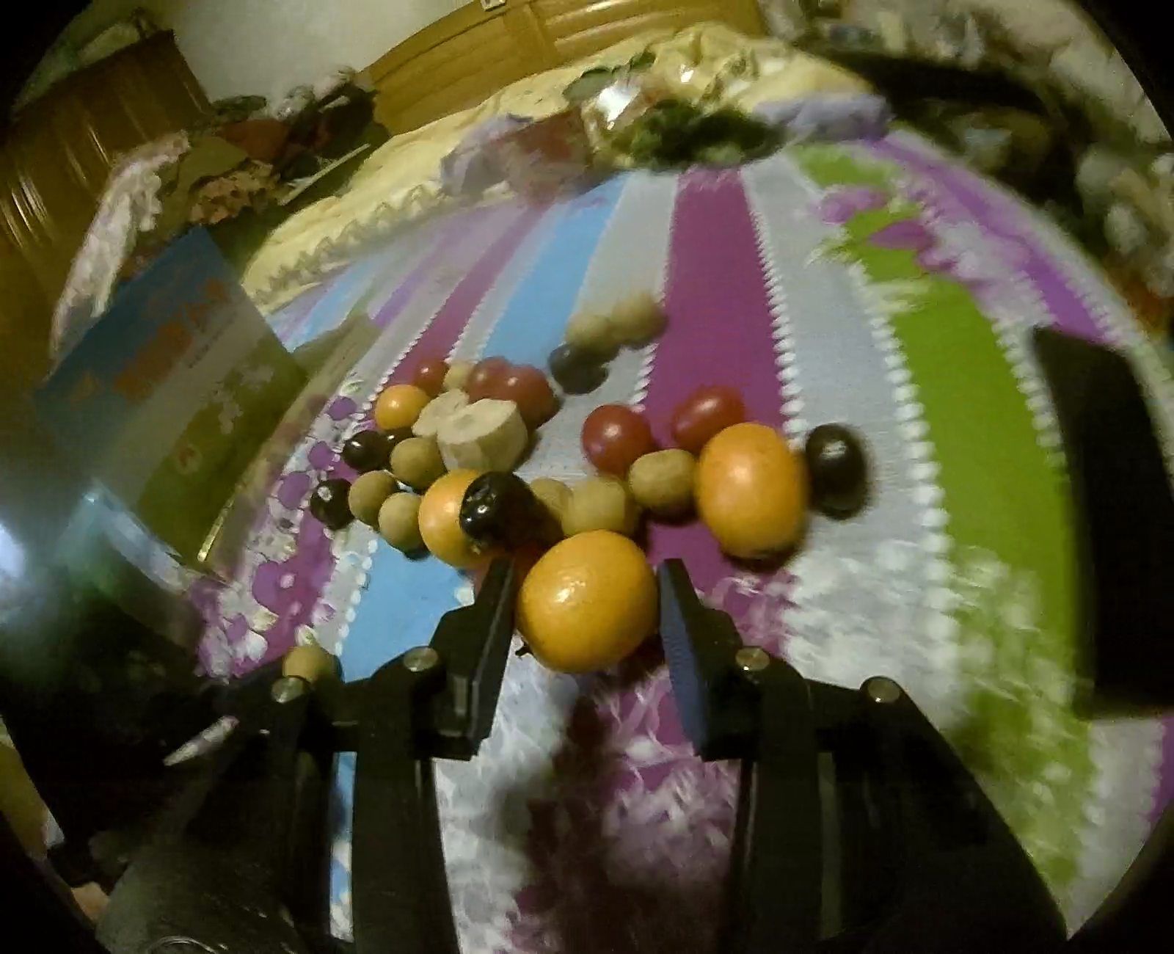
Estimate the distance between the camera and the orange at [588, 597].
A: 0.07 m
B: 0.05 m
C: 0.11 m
C

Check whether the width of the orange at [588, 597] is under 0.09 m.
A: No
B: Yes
B

